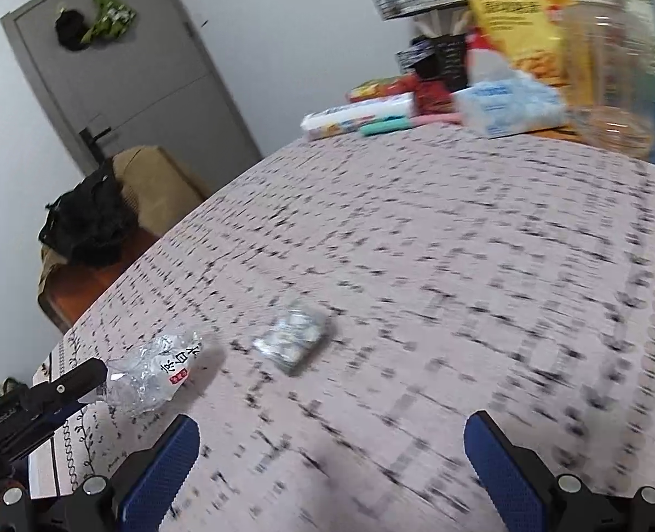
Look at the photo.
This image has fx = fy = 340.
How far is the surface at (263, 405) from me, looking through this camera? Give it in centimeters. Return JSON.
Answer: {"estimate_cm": 19.4}
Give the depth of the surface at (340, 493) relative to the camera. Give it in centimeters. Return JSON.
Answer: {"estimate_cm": 13.6}
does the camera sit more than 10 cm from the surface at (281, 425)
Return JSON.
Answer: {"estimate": true}
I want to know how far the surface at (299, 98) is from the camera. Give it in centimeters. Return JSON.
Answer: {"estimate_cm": 134.1}
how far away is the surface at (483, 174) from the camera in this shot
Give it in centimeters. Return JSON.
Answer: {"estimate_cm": 30.8}
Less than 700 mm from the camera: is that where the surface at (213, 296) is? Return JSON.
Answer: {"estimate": true}
